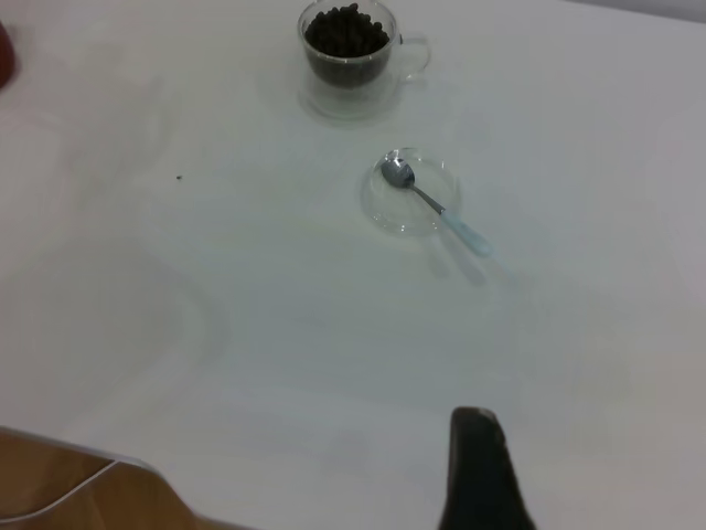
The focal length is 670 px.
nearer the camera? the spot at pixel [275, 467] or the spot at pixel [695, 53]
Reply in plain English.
Looking at the spot at pixel [275, 467] and the spot at pixel [695, 53], what sits nearer the lens is the spot at pixel [275, 467].
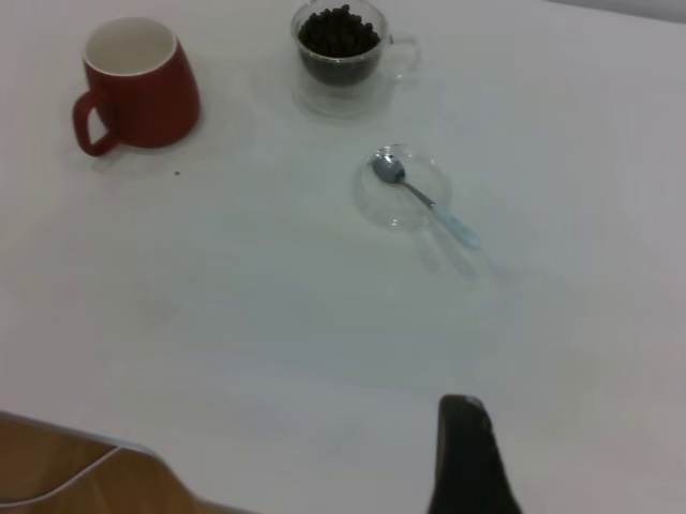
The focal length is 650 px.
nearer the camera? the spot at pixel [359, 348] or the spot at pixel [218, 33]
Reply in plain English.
Looking at the spot at pixel [359, 348] and the spot at pixel [218, 33], what sits nearer the lens is the spot at pixel [359, 348].
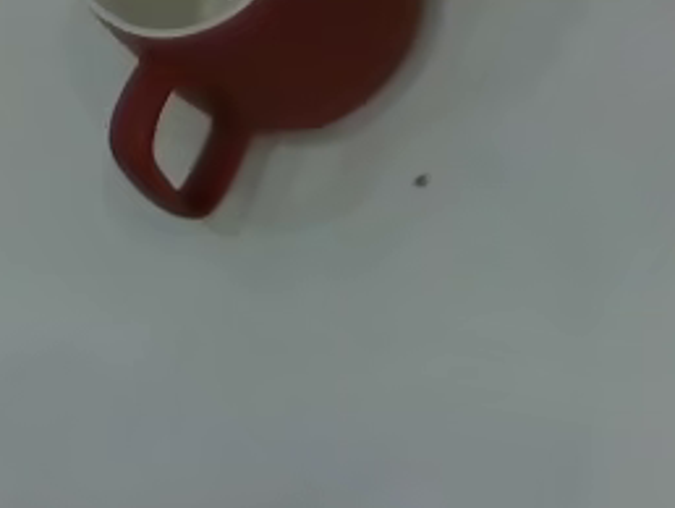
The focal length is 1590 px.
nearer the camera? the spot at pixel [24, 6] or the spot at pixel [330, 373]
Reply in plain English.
Looking at the spot at pixel [24, 6] and the spot at pixel [330, 373], what sits nearer the lens is the spot at pixel [330, 373].
